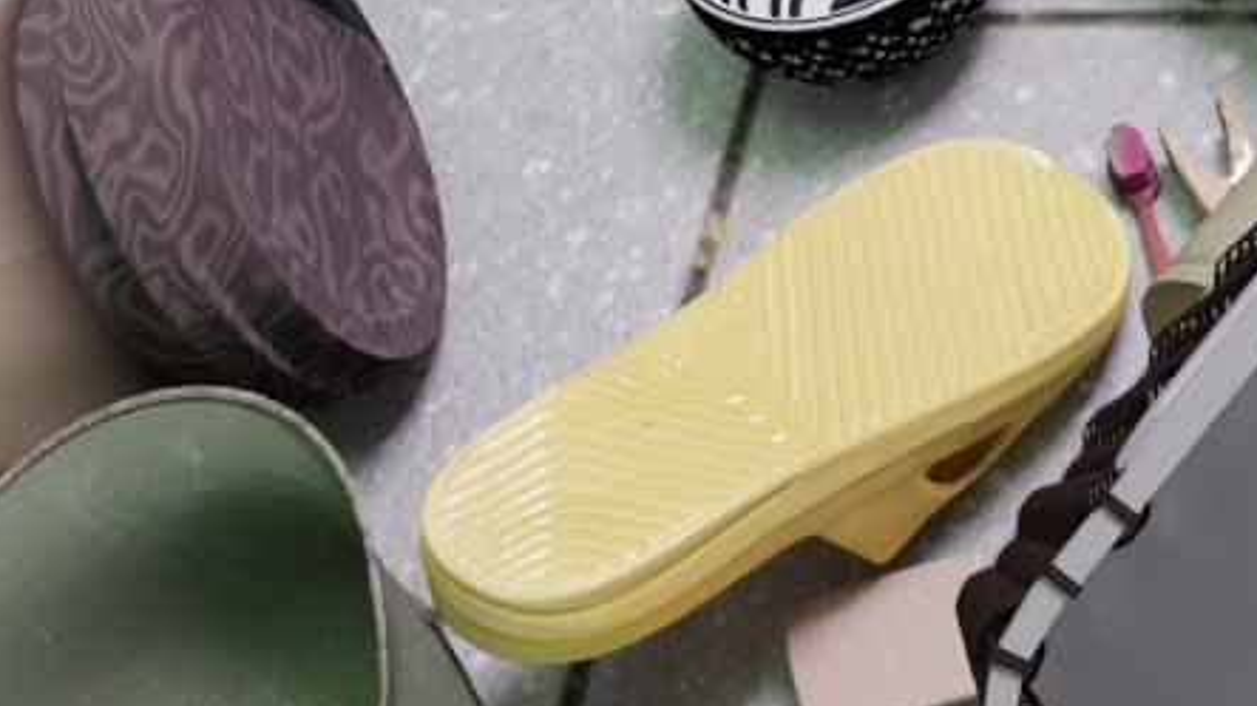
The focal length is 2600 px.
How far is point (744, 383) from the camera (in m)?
0.771
